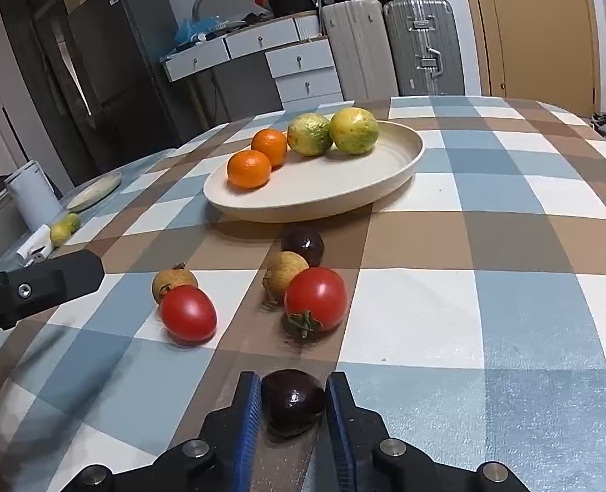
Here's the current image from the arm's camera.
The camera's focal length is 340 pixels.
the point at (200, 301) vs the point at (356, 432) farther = the point at (200, 301)
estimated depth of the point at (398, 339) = 15.4 cm
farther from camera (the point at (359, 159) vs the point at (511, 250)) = the point at (359, 159)
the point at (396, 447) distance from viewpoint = 6.9 cm
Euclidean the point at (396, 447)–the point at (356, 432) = 1.3 cm
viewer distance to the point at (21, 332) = 25.1 cm
